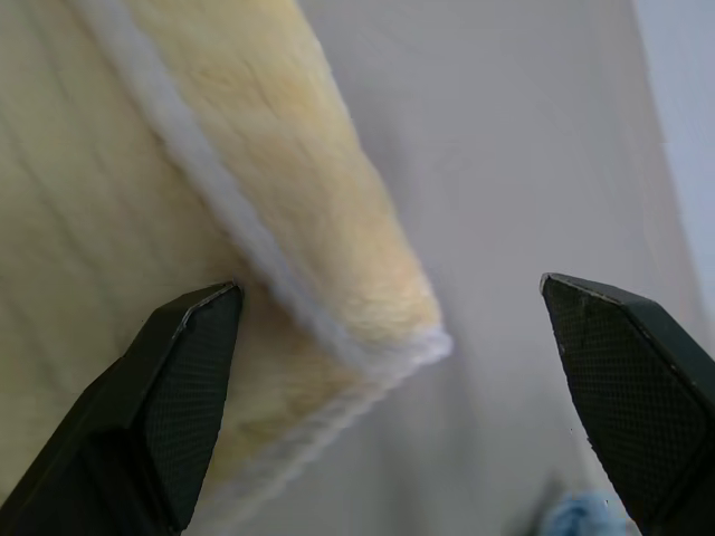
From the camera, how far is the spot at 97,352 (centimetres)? 8 centimetres.
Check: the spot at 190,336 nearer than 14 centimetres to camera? Yes.
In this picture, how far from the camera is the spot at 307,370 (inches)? 4 inches.
